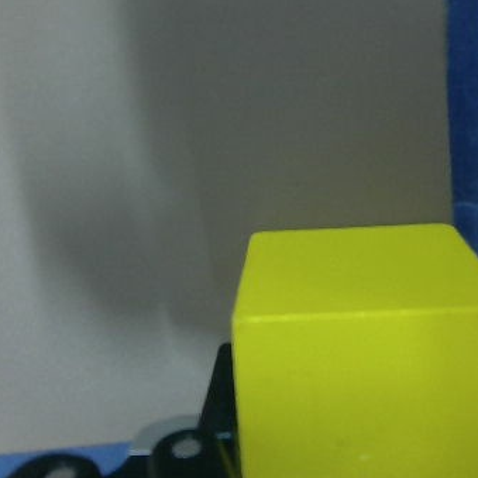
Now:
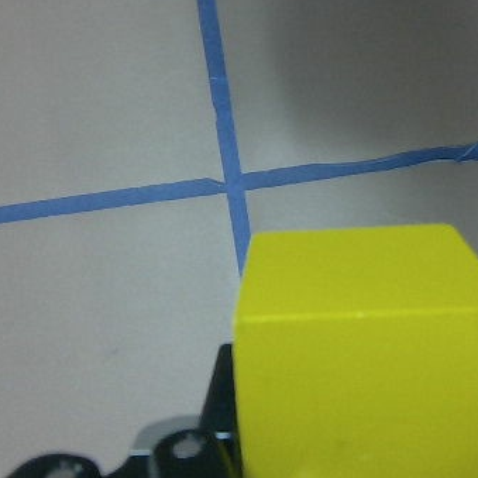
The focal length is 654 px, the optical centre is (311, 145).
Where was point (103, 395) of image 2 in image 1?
out of view
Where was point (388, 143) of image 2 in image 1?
out of view
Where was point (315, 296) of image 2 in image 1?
moved
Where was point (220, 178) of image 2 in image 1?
hidden
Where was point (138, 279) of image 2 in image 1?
out of view
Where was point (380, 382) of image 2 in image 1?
moved
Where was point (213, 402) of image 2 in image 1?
on the gripper
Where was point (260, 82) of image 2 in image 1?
out of view
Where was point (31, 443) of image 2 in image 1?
out of view
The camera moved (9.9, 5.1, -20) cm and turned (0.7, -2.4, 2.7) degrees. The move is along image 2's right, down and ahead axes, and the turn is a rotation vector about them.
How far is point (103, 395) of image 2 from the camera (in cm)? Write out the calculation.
In image 1: out of view, so can't triangulate
Estimated depth ≈ 39.2 cm
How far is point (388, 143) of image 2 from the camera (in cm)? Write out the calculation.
In image 1: out of view, so can't triangulate
Estimated depth ≈ 36.9 cm
